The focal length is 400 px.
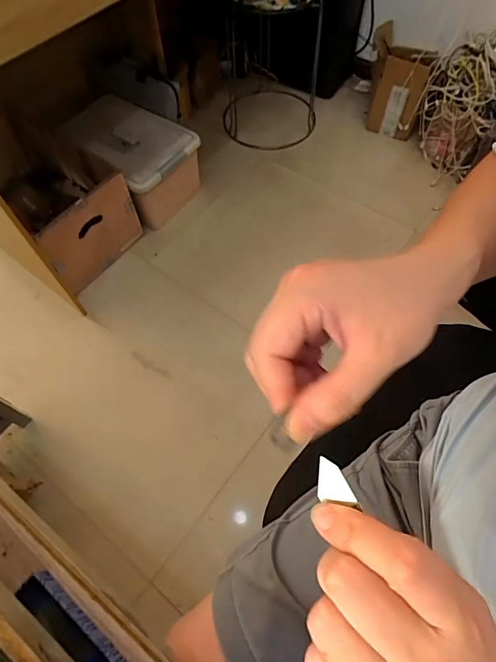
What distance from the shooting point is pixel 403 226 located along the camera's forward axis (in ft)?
4.103

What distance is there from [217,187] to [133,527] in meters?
1.034

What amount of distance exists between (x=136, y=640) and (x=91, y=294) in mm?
967

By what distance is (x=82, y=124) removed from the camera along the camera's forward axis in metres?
1.202

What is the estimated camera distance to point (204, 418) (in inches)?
39.88

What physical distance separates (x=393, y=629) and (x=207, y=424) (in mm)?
877

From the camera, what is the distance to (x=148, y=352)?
42.29 inches

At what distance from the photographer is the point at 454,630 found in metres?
0.155

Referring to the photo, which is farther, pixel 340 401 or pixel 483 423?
pixel 483 423

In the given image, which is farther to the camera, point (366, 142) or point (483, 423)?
point (366, 142)

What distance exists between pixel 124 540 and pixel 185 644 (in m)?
0.531

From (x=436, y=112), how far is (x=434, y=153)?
153mm

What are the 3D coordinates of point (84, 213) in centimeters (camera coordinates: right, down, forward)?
(-41.8, -30.2, 102.9)

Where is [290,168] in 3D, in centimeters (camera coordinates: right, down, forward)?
(14.6, -56.3, 139.1)

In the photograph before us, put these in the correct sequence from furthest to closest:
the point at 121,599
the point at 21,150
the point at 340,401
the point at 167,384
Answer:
1. the point at 21,150
2. the point at 167,384
3. the point at 121,599
4. the point at 340,401

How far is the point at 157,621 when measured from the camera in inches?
31.43

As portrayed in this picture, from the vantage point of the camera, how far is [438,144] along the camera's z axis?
1318 mm

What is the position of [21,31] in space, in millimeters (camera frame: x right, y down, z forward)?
(-348, -460, 617)

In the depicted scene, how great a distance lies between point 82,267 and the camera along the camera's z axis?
1113 mm

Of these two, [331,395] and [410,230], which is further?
[410,230]

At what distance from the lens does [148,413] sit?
99.7 cm

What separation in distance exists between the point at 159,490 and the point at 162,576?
0.170 metres

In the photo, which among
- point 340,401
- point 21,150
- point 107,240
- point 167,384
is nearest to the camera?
point 340,401
